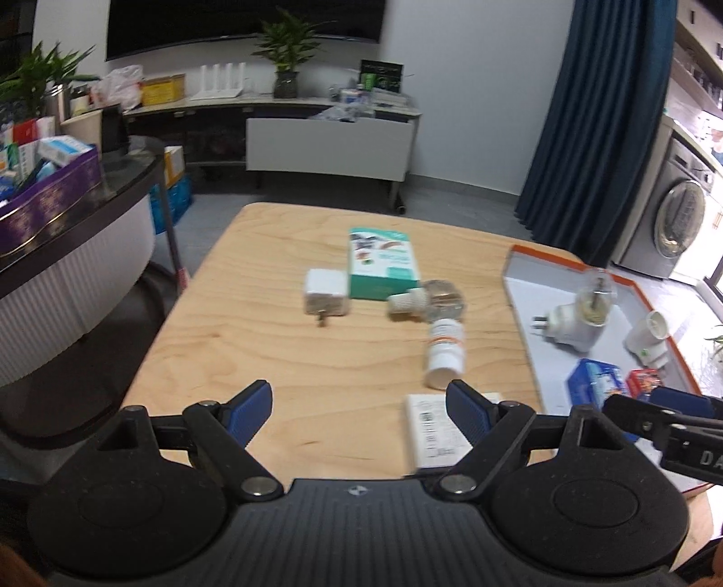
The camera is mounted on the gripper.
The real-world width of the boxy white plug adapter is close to 4.0 centimeters.
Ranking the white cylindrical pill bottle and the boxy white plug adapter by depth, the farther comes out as the boxy white plug adapter.
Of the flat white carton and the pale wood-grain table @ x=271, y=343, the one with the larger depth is the pale wood-grain table.
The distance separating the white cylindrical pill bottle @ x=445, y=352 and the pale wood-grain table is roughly 14.6 centimeters.
